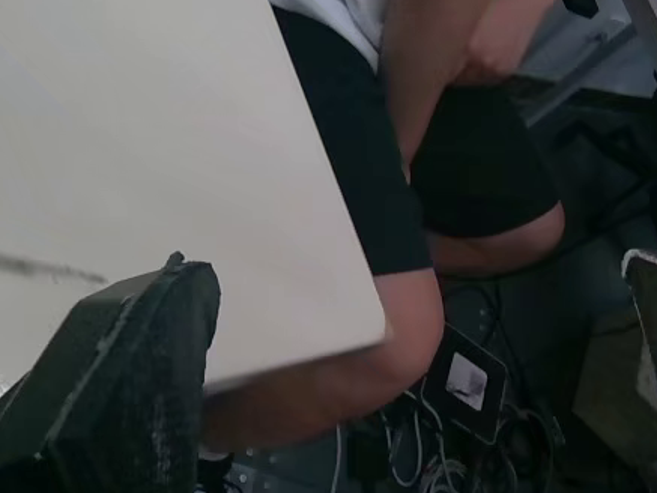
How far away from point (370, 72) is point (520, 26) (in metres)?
0.194

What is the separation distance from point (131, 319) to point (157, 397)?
0.034 feet

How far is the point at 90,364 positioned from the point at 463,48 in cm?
59.7

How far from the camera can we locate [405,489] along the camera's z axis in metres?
0.990

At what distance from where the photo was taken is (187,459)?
82mm

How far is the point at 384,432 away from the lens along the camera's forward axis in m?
1.021

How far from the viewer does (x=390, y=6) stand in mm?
577

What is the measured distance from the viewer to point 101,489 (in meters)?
0.060

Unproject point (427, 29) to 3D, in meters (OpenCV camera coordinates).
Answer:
(0.094, -0.205, 0.568)

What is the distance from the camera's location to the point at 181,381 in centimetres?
8.2

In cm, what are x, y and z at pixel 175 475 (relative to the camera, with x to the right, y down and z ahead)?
(-2.0, 3.0, 7.7)

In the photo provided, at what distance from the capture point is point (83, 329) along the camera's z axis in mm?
71

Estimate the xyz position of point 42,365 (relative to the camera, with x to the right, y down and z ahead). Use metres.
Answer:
(-0.031, 0.013, 0.066)

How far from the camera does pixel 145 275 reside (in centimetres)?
8.9

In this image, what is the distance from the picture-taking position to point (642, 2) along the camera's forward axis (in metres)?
0.705
